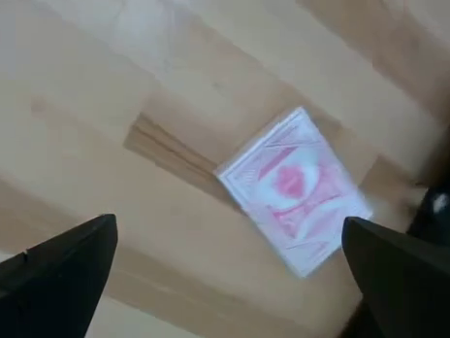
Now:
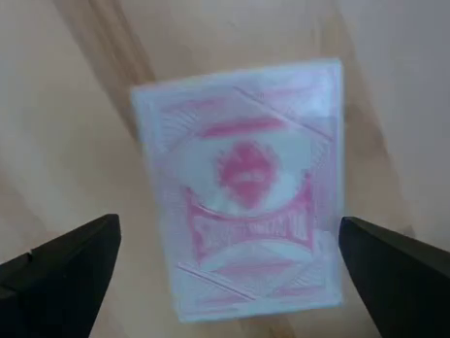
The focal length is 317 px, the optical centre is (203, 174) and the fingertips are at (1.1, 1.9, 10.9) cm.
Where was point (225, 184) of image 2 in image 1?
[283, 193]
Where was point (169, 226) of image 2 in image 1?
[270, 233]
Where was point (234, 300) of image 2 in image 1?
[321, 248]
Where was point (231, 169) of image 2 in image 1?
[282, 184]
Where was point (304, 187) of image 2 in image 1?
[320, 171]
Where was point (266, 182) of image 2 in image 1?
[301, 180]
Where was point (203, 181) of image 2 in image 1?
[272, 198]
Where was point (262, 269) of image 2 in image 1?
[325, 222]
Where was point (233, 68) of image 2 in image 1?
[251, 135]
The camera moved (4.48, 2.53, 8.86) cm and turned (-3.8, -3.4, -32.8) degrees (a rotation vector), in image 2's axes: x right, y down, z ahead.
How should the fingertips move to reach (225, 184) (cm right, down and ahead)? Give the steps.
Same point in image 1: (283, 193)
Lens distortion: small
Without the rotation = (283, 193) rotated by (3.8, 3.4, 32.8) degrees = (284, 219)
Parallax in x = 284 - 225 = 59 px
Pixels from centre = 284 - 203 = 81 px
Depth = (focal length * move right - pixels from centre * move ahead) / parallax = (317 * 4.48 - 81 * 8.86) / 59 = (1420.16 - 717.66) / 59 = 702.5 / 59 = 11.9 cm
Right of the camera = (x - centre x) * depth / focal length = (225 - 203) * 11.9 / 317 = 0.8 cm
Down from the camera = (y - centre y) * depth / focal length = (184 - 174) * 11.9 / 317 = 0.4 cm
From the fingertips = (right, down, depth) - fingertips = (0.8, 0.4, 11.9) - (1.1, 1.9, 10.9) = (-0.3, -1.5, 1.0) cm
Is that point where the fingertips would close? maybe
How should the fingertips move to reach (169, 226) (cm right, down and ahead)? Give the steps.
Same point in image 1: (270, 233)
Lens distortion: small
Without the rotation = (270, 233) rotated by (3.8, 3.4, 32.8) degrees = (251, 245)
Parallax in x = 251 - 169 = 82 px
Pixels from centre = 251 - 203 = 48 px
Depth = (focal length * move right - pixels from centre * move ahead) / parallax = (317 * 4.48 - 48 * 8.86) / 82 = (1420.16 - 425.28) / 82 = 994.88 / 82 = 12.1 cm
Right of the camera = (x - centre x) * depth / focal length = (169 - 203) * 12.1 / 317 = -1.3 cm
Down from the camera = (y - centre y) * depth / focal length = (226 - 174) * 12.1 / 317 = 2.0 cm
From the fingertips = (right, down, depth) - fingertips = (-1.3, 2.0, 12.1) - (1.1, 1.9, 10.9) = (-2.4, 0.1, 1.2) cm
Is that point where the fingertips would close? maybe
